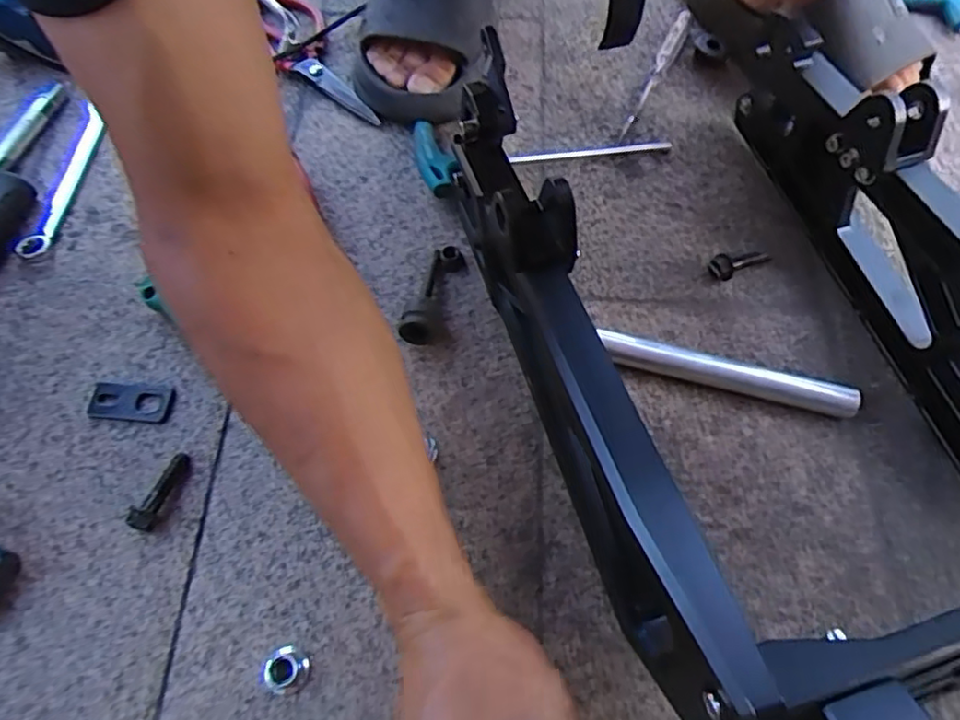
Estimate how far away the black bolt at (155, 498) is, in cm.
37.1
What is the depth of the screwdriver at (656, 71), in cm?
52.4
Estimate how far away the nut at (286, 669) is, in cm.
33.3
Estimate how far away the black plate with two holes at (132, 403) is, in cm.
40.5
